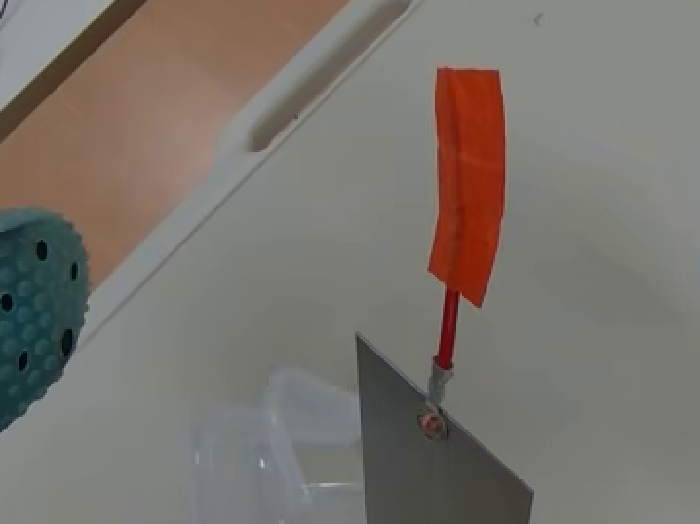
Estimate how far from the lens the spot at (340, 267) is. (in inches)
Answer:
12.1 inches or so.
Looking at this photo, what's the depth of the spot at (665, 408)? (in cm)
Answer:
Depth: 23.5 centimeters.
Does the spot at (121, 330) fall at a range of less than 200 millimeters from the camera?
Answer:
no
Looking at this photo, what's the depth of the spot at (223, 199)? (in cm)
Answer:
Its depth is about 34.5 centimeters.
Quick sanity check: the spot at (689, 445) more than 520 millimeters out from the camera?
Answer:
no
